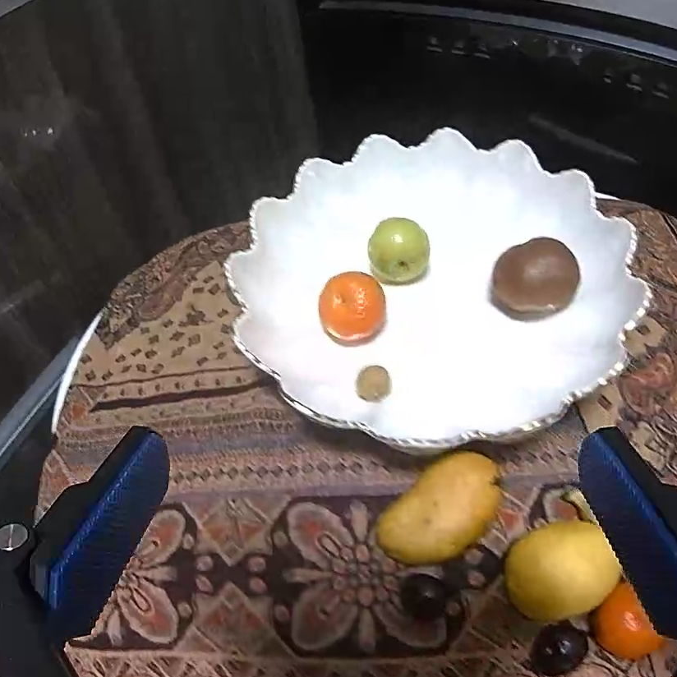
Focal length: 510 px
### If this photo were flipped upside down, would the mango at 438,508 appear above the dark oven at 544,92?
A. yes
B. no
A. yes

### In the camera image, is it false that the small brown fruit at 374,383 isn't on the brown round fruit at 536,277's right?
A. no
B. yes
A. no

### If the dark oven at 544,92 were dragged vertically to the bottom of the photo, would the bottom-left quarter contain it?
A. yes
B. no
B. no

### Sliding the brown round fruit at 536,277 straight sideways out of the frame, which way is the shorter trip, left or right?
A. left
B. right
B. right

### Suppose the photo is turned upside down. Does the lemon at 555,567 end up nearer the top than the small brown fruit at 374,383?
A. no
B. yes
B. yes

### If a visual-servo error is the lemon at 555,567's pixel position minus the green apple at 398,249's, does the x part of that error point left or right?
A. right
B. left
A. right

